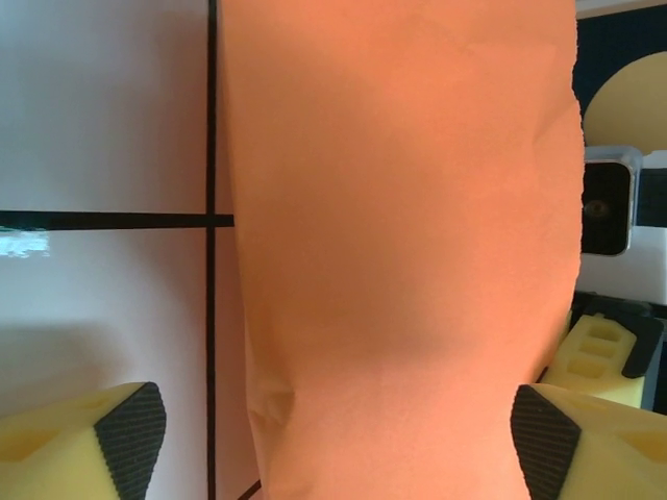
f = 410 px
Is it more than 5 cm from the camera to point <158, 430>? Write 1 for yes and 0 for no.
1
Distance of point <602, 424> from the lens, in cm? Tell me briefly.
Maybe 7.0 cm.
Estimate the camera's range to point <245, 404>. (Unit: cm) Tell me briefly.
Depth: 14.5 cm.
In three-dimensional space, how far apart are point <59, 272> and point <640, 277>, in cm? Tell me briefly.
Somewhere around 20.8 cm.
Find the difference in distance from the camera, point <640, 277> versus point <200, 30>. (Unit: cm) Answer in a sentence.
I'd say 5.8 cm.
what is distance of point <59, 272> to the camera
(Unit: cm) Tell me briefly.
8.6 cm or so.
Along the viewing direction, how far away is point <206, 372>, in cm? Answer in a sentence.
Point <206, 372> sits about 12.7 cm away.
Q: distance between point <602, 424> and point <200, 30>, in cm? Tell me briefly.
Looks like 13.3 cm.
